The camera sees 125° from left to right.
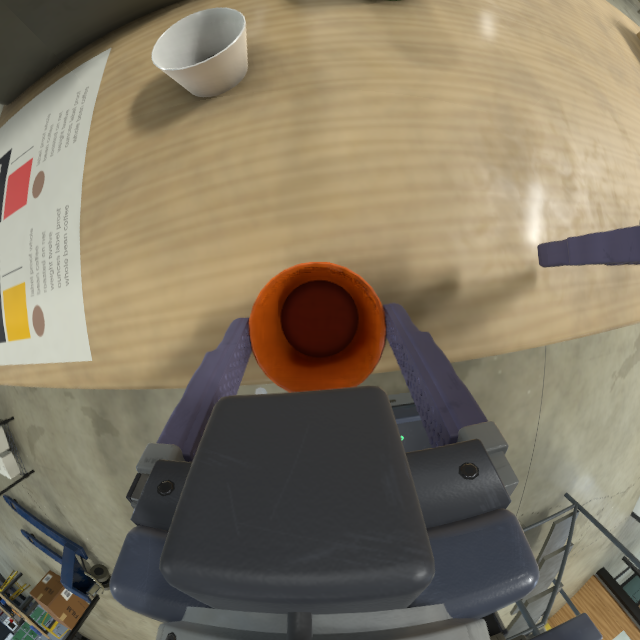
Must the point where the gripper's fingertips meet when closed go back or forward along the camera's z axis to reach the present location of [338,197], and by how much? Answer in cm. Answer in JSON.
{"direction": "forward", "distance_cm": 6.1}

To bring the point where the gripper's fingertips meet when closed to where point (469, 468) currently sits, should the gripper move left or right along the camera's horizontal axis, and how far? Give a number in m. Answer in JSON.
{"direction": "right", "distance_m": 0.033}

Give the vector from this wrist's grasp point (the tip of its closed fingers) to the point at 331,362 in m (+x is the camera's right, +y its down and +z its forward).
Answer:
(0.010, 0.029, 0.045)

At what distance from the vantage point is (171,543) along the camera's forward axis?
2.4cm

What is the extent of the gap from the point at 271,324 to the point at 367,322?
0.065 meters

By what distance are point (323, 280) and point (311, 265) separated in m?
0.069

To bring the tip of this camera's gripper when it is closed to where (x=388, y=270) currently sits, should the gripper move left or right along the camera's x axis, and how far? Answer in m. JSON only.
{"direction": "right", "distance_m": 0.058}

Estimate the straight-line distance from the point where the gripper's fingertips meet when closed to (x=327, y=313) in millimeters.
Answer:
57

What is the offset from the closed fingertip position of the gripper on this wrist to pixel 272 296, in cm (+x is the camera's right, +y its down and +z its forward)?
(-2.8, -1.7, 1.1)

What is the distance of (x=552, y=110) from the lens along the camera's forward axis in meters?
0.210

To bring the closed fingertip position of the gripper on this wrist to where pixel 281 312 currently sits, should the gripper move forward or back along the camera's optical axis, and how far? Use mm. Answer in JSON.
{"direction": "forward", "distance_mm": 57}

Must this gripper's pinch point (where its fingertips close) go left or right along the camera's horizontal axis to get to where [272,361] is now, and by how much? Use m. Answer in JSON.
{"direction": "left", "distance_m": 0.027}

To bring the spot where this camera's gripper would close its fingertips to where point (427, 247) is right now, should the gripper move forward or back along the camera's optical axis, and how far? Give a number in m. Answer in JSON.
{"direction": "forward", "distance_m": 0.065}

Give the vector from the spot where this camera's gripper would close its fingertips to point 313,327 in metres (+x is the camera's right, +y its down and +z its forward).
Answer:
(-0.003, 0.004, 0.058)

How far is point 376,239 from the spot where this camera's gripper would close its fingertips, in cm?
10.6

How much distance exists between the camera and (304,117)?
222 mm

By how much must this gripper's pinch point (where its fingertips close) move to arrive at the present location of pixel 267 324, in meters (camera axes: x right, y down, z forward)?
(-0.033, 0.001, 0.021)

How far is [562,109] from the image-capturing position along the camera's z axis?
0.209m

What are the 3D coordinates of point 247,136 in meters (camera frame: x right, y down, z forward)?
(-0.066, -0.166, 0.225)

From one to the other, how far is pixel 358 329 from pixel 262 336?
0.078 meters
